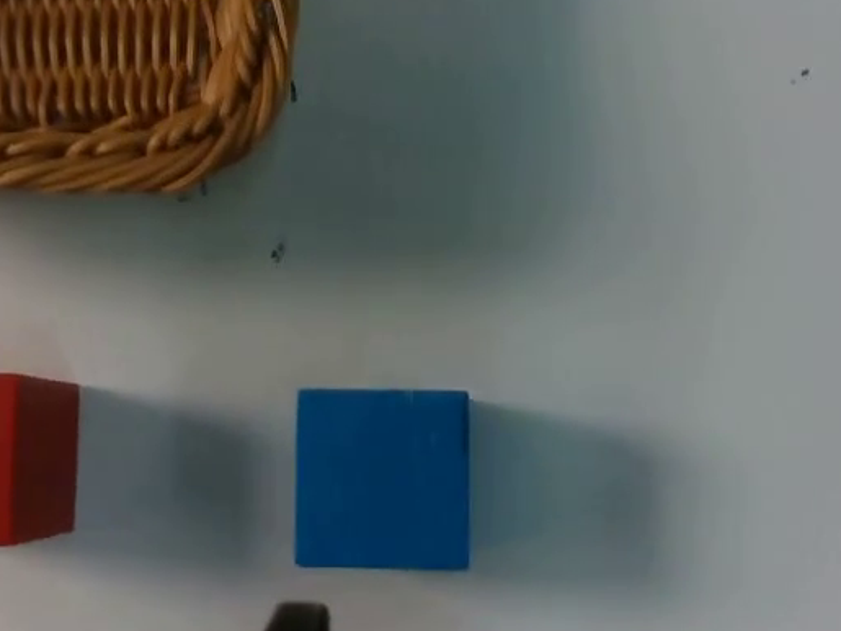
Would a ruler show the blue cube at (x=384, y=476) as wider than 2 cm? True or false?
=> True
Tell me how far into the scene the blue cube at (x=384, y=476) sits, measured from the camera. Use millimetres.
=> ~278 mm
